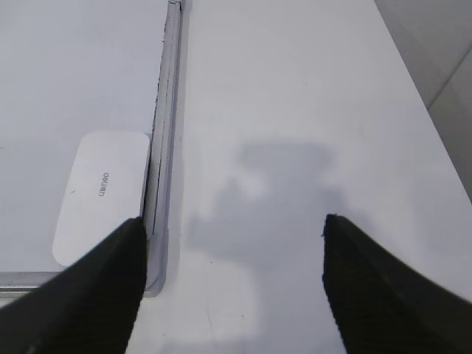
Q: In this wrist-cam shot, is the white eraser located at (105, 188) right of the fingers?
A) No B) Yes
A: A
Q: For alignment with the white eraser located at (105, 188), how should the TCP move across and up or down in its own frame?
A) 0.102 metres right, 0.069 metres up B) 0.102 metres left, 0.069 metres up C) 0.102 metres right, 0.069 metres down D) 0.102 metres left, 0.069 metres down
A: D
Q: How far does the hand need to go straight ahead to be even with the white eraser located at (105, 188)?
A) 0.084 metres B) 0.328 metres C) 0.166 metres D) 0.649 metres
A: C
